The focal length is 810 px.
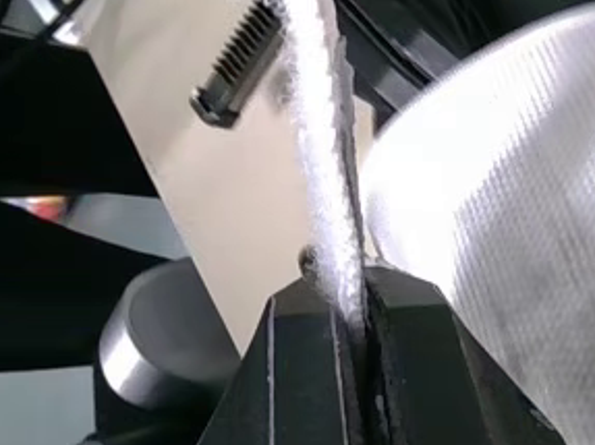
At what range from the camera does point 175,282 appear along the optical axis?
448mm

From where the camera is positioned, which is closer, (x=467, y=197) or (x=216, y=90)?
(x=467, y=197)

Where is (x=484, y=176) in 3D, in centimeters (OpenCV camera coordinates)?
(3.0, -0.7, 13.1)

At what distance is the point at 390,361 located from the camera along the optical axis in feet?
0.24

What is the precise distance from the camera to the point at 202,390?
43.1cm

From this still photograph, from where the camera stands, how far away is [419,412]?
68mm

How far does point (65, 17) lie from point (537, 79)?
0.907 feet

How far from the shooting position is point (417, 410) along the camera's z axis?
6.8 cm

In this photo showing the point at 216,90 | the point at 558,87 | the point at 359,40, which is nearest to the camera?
the point at 558,87

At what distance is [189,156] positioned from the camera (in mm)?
299

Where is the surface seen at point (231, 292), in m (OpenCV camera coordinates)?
(-0.021, 0.023, 0.264)

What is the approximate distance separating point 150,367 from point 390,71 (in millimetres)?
297

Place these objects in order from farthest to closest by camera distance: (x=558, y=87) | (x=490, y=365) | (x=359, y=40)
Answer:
(x=359, y=40), (x=558, y=87), (x=490, y=365)

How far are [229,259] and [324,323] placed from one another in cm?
19.2

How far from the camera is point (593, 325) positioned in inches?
4.20

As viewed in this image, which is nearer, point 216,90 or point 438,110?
point 438,110

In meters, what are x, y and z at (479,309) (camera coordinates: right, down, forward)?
(0.028, 0.013, 0.123)

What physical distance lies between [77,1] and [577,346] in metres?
0.31

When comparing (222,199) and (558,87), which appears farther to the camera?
(222,199)

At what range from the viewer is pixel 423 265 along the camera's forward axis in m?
0.13

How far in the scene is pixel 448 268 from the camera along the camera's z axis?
0.427 feet

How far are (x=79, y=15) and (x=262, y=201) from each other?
0.541 feet

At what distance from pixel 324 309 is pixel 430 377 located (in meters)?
0.01
